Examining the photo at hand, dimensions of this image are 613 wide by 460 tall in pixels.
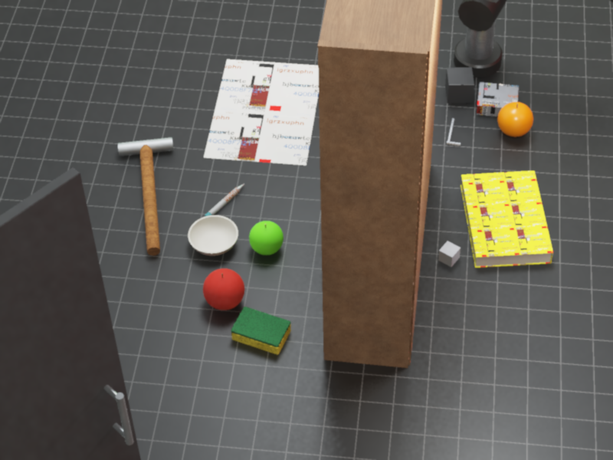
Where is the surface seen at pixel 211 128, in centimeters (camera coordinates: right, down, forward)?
(-19.6, -21.0, 284.3)

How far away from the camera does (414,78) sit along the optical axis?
1914 mm

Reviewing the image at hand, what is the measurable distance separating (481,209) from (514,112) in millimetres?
248

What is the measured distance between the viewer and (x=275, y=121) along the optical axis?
2852 mm

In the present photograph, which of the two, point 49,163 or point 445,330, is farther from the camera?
point 49,163

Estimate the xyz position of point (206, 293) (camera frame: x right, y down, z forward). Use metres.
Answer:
(-0.182, 0.115, 2.496)

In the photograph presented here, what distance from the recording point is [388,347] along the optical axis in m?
2.400

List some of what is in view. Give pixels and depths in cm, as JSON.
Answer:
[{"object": "box", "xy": [495, 97], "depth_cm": 284.5}, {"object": "bowl", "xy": [213, 234], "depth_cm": 264.7}]

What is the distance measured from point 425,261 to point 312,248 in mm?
218

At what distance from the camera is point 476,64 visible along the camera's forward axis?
290.2 centimetres

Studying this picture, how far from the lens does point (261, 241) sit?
8.444ft

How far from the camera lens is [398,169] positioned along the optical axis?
205.7 cm

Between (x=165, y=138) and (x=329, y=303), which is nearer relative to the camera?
(x=329, y=303)

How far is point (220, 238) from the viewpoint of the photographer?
2641mm

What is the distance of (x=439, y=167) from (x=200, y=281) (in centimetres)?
54.8

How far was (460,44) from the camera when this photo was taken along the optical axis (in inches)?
115.98

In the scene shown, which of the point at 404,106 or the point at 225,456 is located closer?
the point at 404,106

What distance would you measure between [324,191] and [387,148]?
0.142 m
